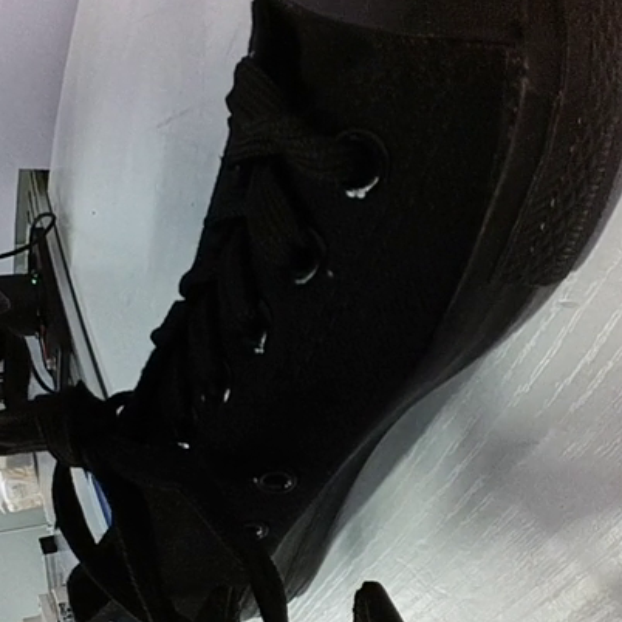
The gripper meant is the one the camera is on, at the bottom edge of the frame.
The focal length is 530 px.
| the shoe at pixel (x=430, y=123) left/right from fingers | 1.5 centimetres right |
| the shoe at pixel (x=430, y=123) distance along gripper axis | 0.9 centimetres |
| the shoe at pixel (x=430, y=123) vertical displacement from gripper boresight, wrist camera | 8.4 centimetres up |
